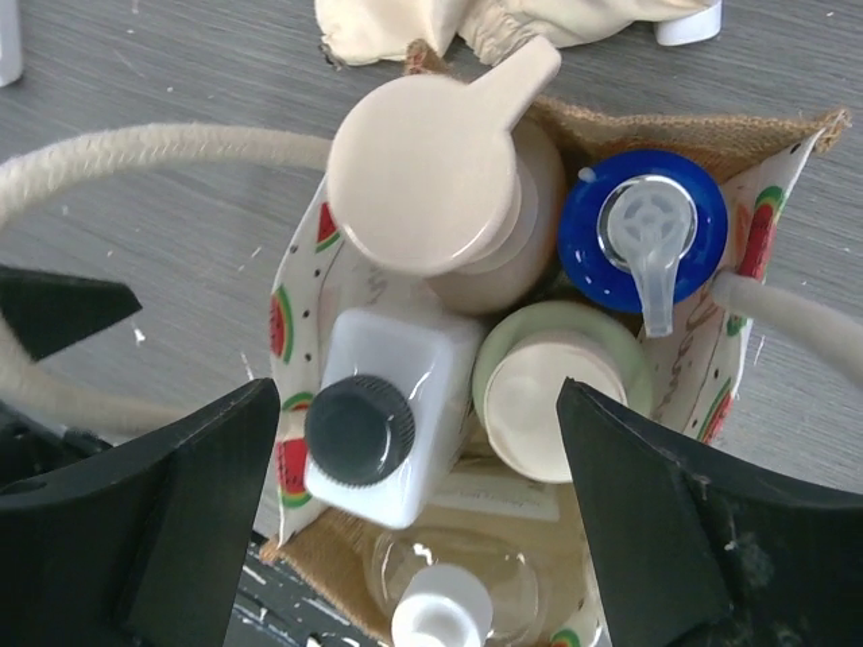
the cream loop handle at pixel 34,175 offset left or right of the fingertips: 78mm left
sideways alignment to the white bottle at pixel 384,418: 11mm left
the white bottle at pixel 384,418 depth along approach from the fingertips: 6mm
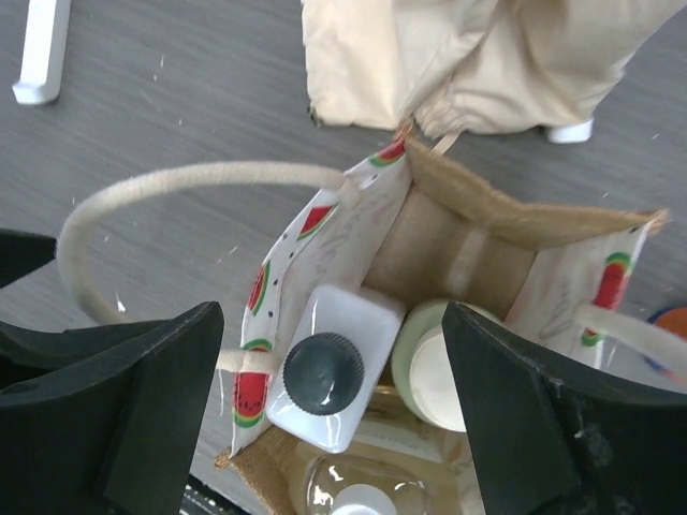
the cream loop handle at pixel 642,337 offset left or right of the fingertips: 120mm right
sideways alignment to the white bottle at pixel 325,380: 3mm left
